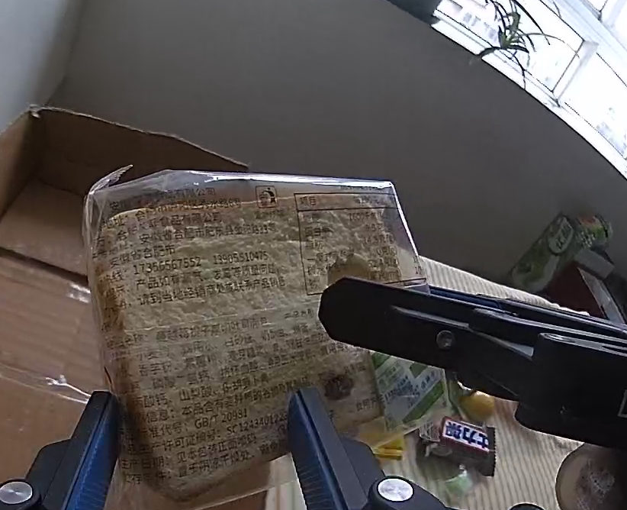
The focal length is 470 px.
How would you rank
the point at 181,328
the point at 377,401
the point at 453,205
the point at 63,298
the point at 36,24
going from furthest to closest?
the point at 453,205
the point at 36,24
the point at 63,298
the point at 377,401
the point at 181,328

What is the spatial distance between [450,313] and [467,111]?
0.822m

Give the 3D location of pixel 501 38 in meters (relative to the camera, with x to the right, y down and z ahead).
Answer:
(0.292, -0.313, 0.603)

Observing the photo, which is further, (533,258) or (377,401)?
(533,258)

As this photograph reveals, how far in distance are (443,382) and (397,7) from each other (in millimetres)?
713

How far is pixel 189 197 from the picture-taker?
0.127 m

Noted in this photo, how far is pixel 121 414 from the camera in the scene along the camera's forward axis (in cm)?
10.1

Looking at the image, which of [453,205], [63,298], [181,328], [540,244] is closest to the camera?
[181,328]

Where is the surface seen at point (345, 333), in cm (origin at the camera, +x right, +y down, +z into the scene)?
(0.9, 2.1, 12.6)

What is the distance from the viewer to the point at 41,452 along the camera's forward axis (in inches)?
3.00

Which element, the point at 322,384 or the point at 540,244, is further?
the point at 540,244

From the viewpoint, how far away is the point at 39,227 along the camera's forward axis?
0.262 meters

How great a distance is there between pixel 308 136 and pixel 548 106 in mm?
516

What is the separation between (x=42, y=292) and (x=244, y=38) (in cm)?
58.8

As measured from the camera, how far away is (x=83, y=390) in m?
0.207

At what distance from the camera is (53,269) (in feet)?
0.813

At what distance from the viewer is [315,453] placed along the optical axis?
0.288ft

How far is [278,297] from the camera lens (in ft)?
0.423

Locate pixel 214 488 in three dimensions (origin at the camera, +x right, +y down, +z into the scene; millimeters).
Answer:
(-22, 58, 105)

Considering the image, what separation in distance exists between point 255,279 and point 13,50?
0.429 meters

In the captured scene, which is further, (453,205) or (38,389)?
(453,205)

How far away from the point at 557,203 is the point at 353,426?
1096 mm

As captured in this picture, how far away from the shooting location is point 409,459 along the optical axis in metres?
0.287
